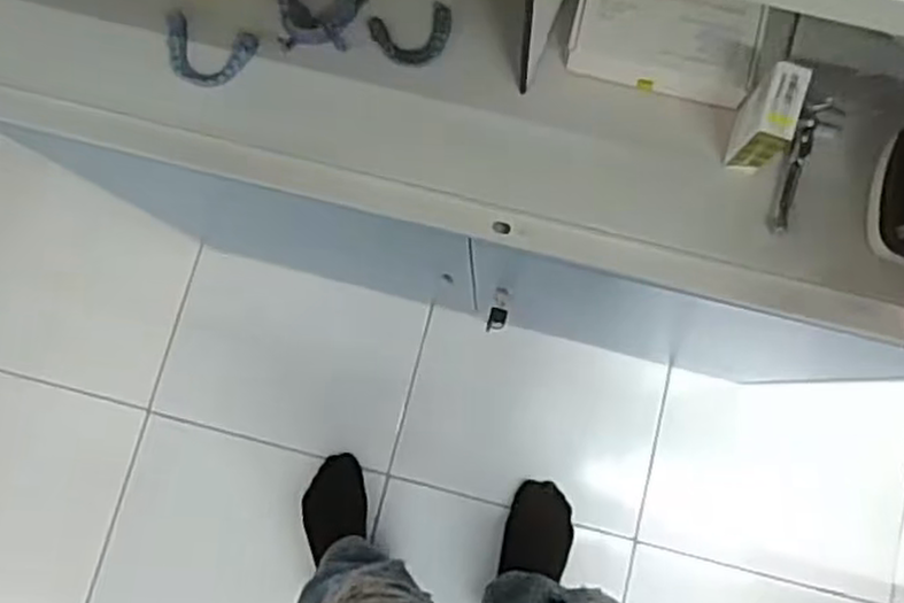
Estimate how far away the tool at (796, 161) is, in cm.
64.4
